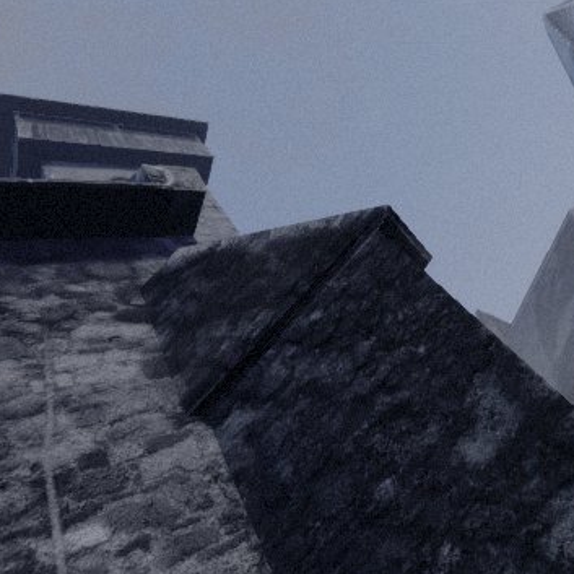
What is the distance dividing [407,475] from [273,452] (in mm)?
809

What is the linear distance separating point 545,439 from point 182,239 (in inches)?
147

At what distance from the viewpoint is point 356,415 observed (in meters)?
2.66

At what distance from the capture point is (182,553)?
2692 mm

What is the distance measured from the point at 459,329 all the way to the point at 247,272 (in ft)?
5.09

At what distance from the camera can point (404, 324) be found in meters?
2.67

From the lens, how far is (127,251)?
4.67m

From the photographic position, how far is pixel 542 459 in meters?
2.06

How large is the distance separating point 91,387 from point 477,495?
7.52 feet

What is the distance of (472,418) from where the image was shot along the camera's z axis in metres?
2.29

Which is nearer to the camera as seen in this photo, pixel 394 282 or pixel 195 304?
pixel 394 282

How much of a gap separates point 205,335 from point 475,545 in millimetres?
2033

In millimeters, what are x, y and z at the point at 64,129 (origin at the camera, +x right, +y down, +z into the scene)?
(-4587, -3359, 11388)

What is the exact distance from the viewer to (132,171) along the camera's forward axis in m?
11.5

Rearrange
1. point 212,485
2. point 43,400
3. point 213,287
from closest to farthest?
point 212,485 → point 43,400 → point 213,287

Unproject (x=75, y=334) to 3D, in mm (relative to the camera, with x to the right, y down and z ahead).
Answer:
(-1356, 283, 3735)

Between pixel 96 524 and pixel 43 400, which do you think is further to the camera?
pixel 43 400

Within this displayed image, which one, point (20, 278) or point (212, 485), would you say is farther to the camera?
point (20, 278)

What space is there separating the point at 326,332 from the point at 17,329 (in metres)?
2.03

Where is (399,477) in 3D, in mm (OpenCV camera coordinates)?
(518, 845, 2408)

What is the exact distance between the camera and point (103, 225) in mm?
4661

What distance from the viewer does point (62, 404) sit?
128 inches

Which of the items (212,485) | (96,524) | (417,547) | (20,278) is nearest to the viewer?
(417,547)
